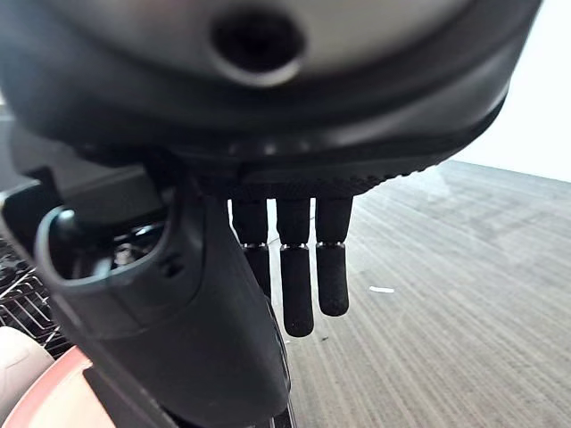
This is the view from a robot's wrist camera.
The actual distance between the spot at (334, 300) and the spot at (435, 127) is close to ten centimetres.
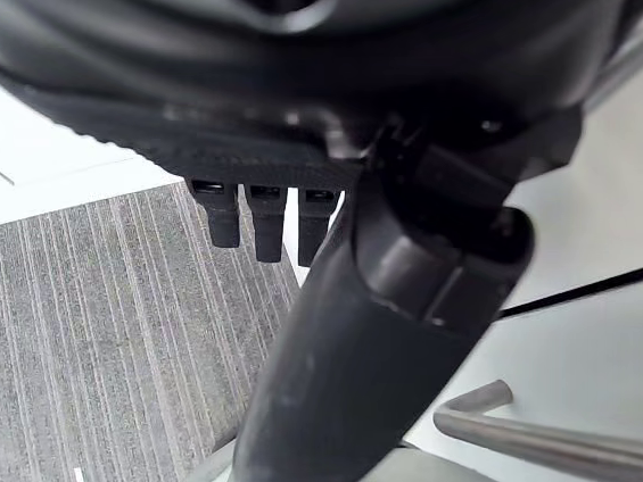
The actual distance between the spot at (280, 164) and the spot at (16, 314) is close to eighty-seven centimetres.
